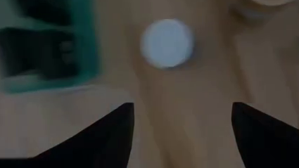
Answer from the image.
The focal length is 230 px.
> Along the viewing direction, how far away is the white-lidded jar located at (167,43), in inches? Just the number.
8.3
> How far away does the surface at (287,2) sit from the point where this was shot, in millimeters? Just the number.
176
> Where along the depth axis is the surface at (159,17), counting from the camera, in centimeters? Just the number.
31.8
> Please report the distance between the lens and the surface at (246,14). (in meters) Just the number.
0.225
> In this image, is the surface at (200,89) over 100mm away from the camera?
Yes
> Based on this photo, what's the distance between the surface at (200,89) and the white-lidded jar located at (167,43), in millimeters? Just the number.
123
